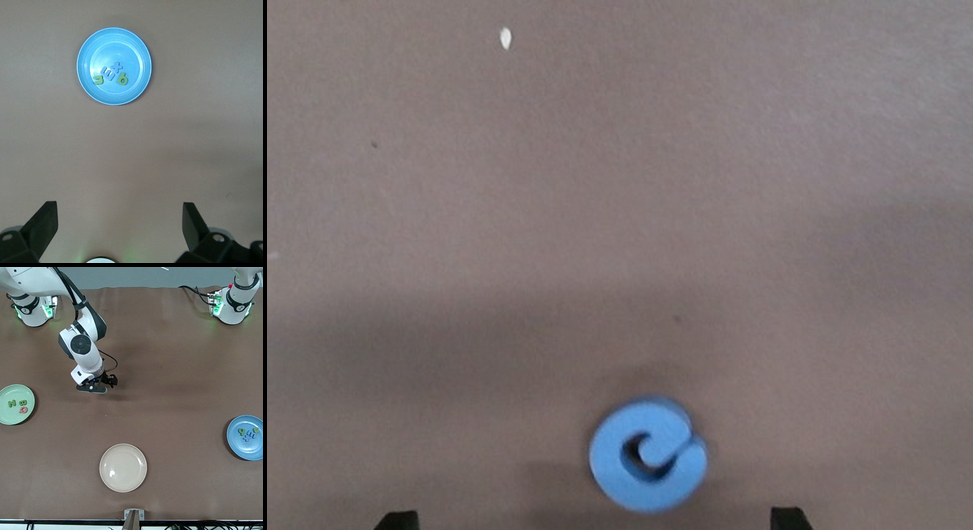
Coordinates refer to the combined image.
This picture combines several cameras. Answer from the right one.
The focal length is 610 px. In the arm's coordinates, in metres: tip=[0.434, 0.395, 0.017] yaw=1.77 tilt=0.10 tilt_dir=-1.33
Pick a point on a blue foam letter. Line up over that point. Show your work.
Blue foam letter: at (646, 458)
Where the gripper would land: (604, 492)
Error right in the picture ≈ 0.013 m
Error up in the picture ≈ 0.015 m
Picture right, in the arm's axes = (cos(yaw), sin(yaw)) = (cos(1.77), sin(1.77)) = (-0.198, 0.980)
Picture up, in the arm's axes = (-sin(yaw), cos(yaw)) = (-0.980, -0.198)
Move = error right × picture right + error up × picture up = 0.013 × (-0.198, 0.980) + 0.015 × (-0.980, -0.198) = (-0.017, 0.010) m
Goal = tip + move = (0.434, 0.395) + (-0.017, 0.010) = (0.417, 0.405) m
Length of the move = √((-0.017)² + 0.010²) = 0.01972 m
Lined up to begin with (within 0.02 m)? 0.01972 < 0.02, so yes
